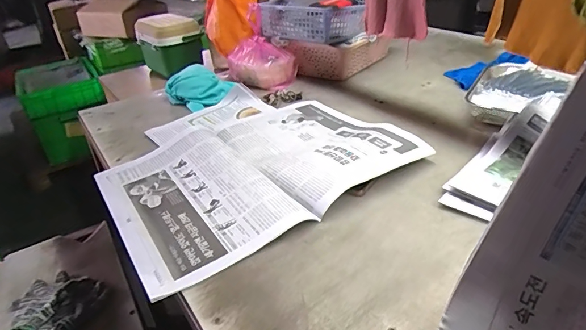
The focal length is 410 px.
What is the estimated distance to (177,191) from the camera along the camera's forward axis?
2.474 feet

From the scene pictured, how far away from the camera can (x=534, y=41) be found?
2.198 feet

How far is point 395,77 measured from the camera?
3.808 feet

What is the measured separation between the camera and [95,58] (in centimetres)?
255.4

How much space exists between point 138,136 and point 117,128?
93mm

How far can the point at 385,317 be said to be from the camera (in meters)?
0.477

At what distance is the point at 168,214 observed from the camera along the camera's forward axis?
68.4 centimetres

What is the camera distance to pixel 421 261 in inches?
21.55

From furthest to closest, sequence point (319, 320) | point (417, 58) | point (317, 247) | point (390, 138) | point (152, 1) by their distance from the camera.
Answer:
point (152, 1)
point (417, 58)
point (390, 138)
point (317, 247)
point (319, 320)

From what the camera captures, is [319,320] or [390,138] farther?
[390,138]

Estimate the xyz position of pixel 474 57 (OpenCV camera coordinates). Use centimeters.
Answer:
(54.7, -32.5, 124.0)

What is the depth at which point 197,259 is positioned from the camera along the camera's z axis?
592mm

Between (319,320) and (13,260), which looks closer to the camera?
(319,320)

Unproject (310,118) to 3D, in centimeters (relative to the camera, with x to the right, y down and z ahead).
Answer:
(4.2, -10.9, 96.8)

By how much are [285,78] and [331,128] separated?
34.9 cm

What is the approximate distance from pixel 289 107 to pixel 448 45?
672mm

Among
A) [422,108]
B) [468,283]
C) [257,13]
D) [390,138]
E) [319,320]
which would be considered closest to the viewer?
[468,283]

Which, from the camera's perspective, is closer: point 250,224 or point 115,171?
point 250,224

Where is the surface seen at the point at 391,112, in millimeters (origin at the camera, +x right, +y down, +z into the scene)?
(230, -123, 959)

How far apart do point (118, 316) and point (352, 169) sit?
0.667 metres

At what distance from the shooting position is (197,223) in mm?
666

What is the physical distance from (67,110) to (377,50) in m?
1.782

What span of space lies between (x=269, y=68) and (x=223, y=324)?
0.812 metres
